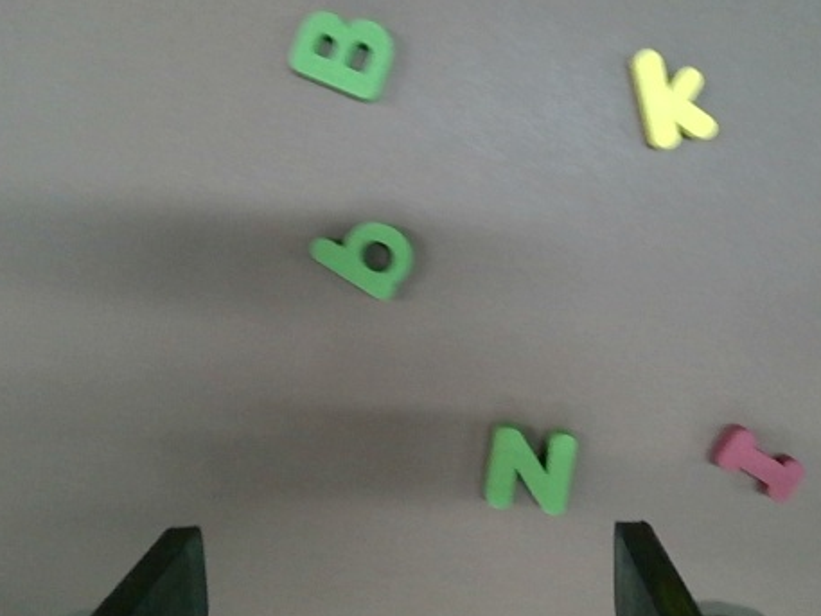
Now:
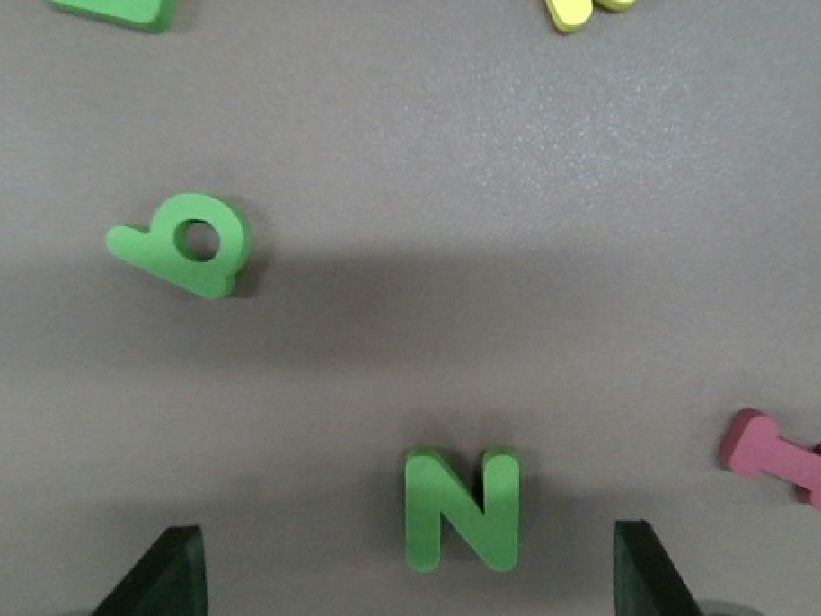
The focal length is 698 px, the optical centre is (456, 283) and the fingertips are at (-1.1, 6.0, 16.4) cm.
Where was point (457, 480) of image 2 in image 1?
[530, 448]
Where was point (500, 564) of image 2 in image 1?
[552, 510]
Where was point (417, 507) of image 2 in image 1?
[499, 463]
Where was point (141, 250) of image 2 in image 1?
[334, 257]
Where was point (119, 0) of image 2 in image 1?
[348, 79]
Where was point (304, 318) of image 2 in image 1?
[439, 321]
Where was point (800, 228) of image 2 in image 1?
[795, 303]
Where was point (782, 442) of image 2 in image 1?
[755, 450]
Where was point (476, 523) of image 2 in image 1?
[540, 479]
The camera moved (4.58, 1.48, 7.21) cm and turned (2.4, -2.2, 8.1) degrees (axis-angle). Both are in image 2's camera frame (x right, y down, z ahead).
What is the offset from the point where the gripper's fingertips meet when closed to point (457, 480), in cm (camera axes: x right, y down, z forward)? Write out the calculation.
Match in image 1: (530, 448)
Lens distortion: small
Without the rotation = (530, 448) rotated by (-2.4, 2.2, -8.1) degrees = (583, 466)
Disparity in x = 583 − 457 = 126 px
Pixels from centre = 583 − 456 = 127 px
Depth = (focal length × move right − pixels from centre × move ahead) / disparity = (698 × 4.58 − 127 × 7.21) / 126 = (3196.84 − 915.67) / 126 = 2281.17 / 126 = 18.1 cm
Right of the camera = (x − centre x) × depth / focal length = (457 − 456) × 18.1 / 698 = 0.0 cm
Down from the camera = (y − centre y) × depth / focal length = (480 − 283) × 18.1 / 698 = 5.1 cm
Offset = (right, down, depth) − fingertips = (0.0, 5.1, 18.1) − (-1.1, 6.0, 16.4) = (1.1, -0.9, 1.7) cm
Would closing now pinch that exact spot? no
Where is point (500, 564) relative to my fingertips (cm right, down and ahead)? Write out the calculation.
Match in image 1: (552, 510)
Lens distortion: small
Without the rotation = (552, 510) rotated by (-2.4, 2.2, -8.1) degrees = (615, 526)
Disparity in x = 615 − 500 = 115 px
Pixels from centre = 615 − 456 = 159 px
Depth = (focal length × move right − pixels from centre × move ahead) / disparity = (698 × 4.58 − 159 × 7.21) / 115 = (3196.84 − 1146.39) / 115 = 2050.45 / 115 = 17.8 cm
Right of the camera = (x − centre x) × depth / focal length = (500 − 456) × 17.8 / 698 = 1.1 cm
Down from the camera = (y − centre y) × depth / focal length = (564 − 283) × 17.8 / 698 = 7.2 cm
Offset = (right, down, depth) − fingertips = (1.1, 7.2, 17.8) − (-1.1, 6.0, 16.4) = (2.2, 1.2, 1.4) cm
Would closing now pinch that exact spot? maybe
